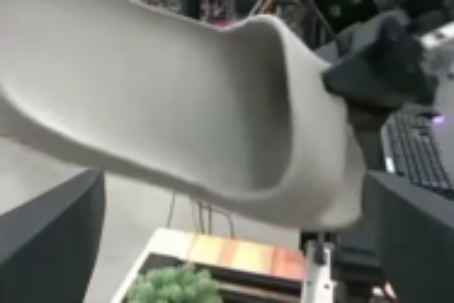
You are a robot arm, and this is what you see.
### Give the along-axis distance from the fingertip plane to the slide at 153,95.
Approx. 11.8 centimeters.

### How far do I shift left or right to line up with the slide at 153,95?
3.2 centimeters to the left.

